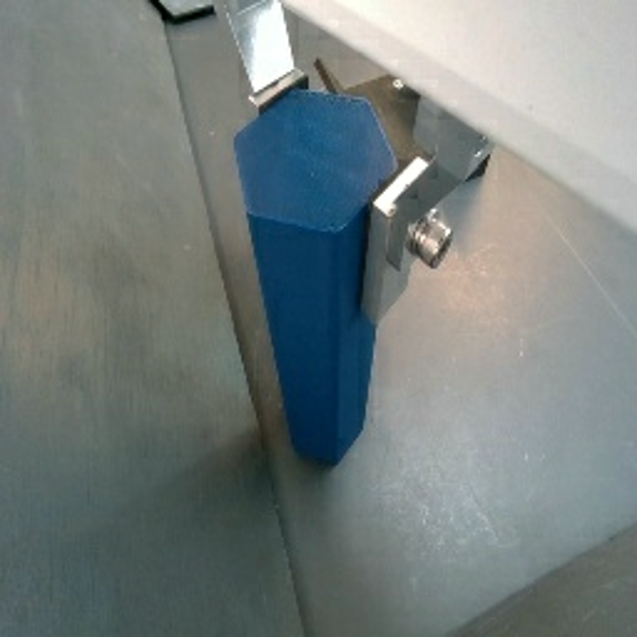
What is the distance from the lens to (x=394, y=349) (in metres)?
0.255

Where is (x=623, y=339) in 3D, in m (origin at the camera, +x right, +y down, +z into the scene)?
(0.204, 0.010, 0.251)

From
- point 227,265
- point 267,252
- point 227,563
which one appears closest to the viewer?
point 267,252

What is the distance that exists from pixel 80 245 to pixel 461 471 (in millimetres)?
230

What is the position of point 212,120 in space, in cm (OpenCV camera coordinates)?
(-9.3, -13.9, 36.3)

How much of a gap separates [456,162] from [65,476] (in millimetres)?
159

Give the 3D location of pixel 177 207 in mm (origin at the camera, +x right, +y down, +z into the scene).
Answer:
(-95, -59, 276)

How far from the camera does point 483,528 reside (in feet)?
0.681

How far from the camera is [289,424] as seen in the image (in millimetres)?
199

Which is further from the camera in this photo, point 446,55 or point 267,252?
point 267,252

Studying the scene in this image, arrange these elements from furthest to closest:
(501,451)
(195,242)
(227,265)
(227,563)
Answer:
1. (227,265)
2. (195,242)
3. (501,451)
4. (227,563)

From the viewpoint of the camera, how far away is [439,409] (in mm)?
237

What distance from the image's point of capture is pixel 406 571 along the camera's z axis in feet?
0.660

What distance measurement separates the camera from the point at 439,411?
0.775 ft

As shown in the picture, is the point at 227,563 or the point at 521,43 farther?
the point at 227,563

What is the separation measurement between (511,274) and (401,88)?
6.71 inches

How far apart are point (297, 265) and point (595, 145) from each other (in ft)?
0.247

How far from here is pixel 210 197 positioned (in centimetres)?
32.1

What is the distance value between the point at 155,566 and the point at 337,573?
9.4cm

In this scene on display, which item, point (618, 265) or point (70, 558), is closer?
point (70, 558)

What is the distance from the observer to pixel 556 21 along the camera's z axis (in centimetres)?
6.1

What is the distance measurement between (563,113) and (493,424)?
196 mm

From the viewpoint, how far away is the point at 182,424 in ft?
0.631
